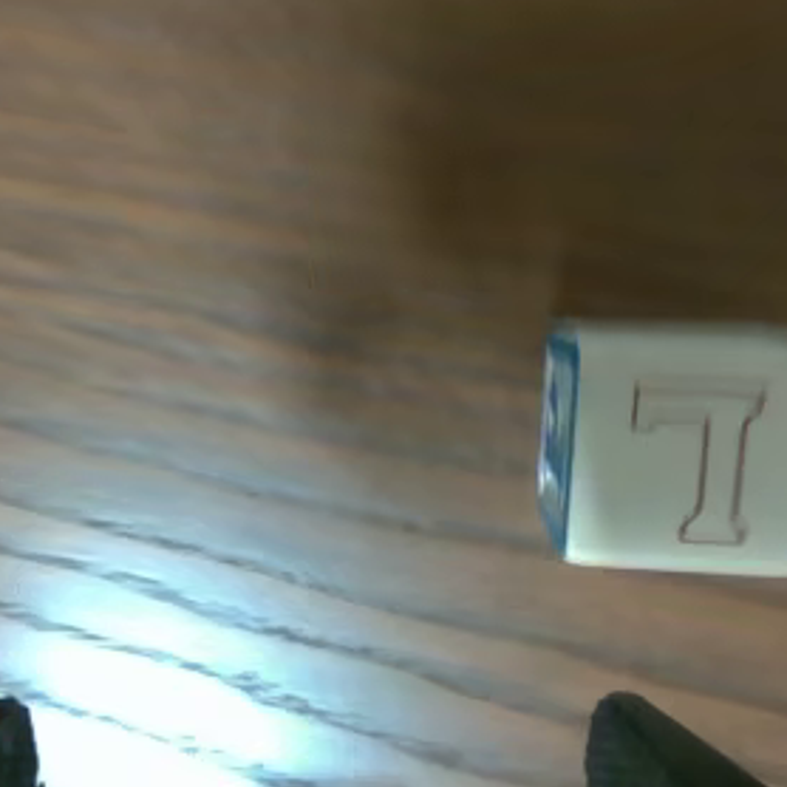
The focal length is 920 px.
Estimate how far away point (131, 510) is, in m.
0.158
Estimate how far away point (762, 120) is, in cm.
13.7
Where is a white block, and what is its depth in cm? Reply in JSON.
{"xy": [683, 417], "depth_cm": 11.6}
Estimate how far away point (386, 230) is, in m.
0.146
